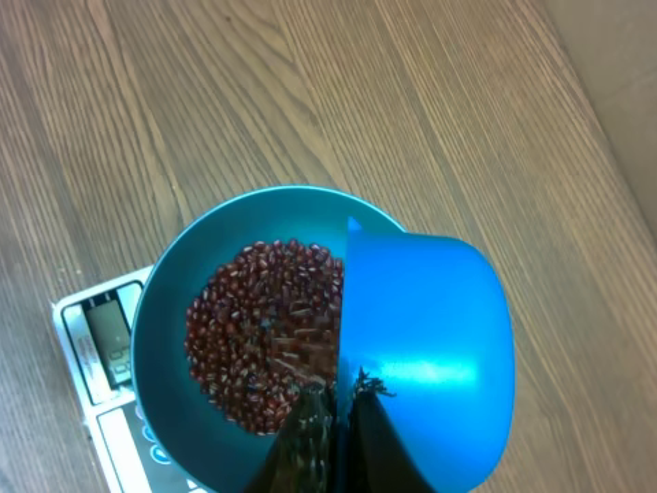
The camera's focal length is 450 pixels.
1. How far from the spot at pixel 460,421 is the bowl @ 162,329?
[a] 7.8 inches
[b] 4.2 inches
a
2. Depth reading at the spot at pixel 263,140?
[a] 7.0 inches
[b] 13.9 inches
b
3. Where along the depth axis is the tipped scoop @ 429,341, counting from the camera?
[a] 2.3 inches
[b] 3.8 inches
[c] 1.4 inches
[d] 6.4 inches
b
